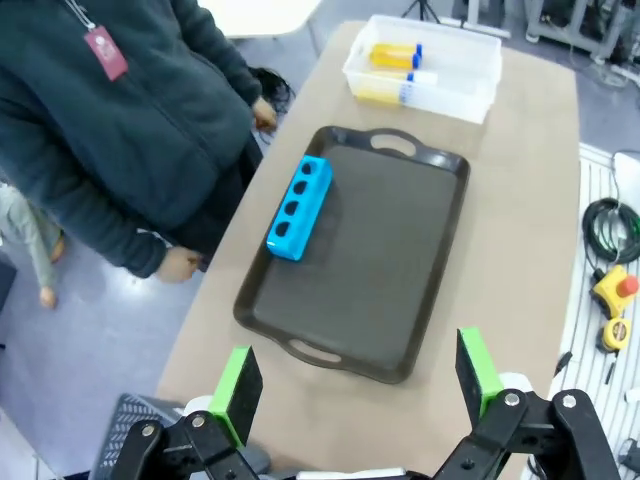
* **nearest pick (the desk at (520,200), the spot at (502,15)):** desk at (520,200)
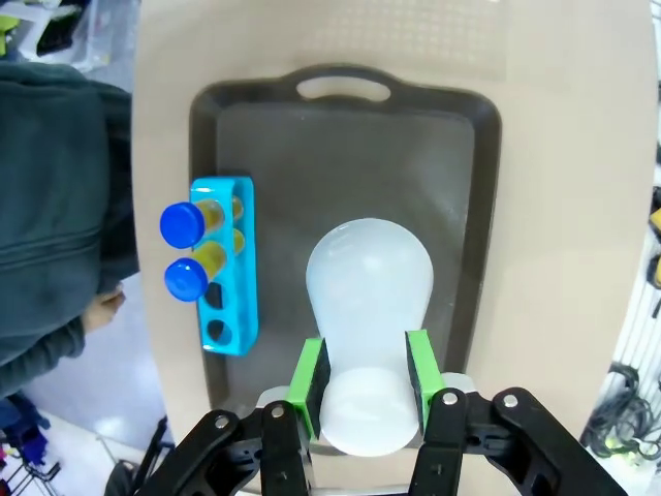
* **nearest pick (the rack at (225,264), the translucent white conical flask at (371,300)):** translucent white conical flask
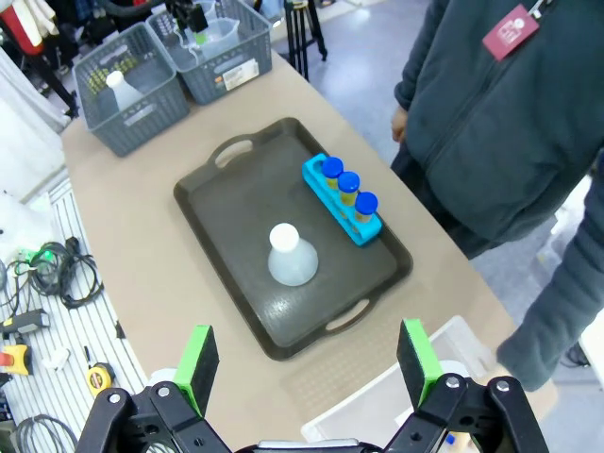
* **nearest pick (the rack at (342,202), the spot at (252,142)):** rack at (342,202)
